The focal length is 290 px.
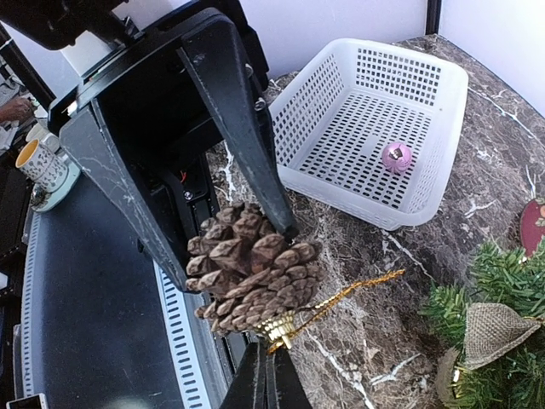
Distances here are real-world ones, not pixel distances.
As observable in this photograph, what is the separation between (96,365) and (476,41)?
1.075 meters

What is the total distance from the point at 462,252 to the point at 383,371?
19.4 centimetres

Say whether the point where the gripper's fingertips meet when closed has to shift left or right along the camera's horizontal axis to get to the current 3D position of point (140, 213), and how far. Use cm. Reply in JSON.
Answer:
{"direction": "left", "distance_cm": 4.0}

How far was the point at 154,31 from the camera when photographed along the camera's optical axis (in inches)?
3.91

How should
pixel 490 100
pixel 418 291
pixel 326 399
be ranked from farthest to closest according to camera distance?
pixel 490 100 > pixel 418 291 > pixel 326 399

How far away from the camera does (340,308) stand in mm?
346

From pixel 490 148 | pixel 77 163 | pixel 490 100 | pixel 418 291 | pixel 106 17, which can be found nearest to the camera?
pixel 106 17

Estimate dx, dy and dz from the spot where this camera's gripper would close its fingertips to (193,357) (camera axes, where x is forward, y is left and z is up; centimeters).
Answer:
(25.5, 9.6, -15.2)

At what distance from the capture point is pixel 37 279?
0.478m

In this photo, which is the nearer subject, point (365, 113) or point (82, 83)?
point (82, 83)

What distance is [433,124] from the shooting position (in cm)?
45.6

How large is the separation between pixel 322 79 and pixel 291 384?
0.507 metres

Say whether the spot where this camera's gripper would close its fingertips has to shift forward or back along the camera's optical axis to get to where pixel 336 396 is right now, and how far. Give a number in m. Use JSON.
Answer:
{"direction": "forward", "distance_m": 0.195}

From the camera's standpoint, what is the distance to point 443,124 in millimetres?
410

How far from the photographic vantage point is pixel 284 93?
0.425 metres

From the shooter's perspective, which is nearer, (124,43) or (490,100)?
(124,43)

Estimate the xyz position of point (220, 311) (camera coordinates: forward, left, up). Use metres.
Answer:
(0.087, 0.014, -0.033)

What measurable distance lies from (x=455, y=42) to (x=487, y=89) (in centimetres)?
24.1

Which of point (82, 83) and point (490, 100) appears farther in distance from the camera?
point (490, 100)

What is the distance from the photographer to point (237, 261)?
8.7 cm

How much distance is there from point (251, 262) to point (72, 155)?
0.248 ft

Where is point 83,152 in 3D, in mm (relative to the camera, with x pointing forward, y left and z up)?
(90, 65, 19)

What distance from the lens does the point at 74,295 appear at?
0.439 meters

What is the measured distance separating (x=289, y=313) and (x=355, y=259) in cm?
31.0

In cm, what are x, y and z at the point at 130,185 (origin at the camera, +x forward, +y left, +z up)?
(8.8, 4.4, 0.7)

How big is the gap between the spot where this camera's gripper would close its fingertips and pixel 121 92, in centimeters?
11.1

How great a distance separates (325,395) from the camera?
0.292 m
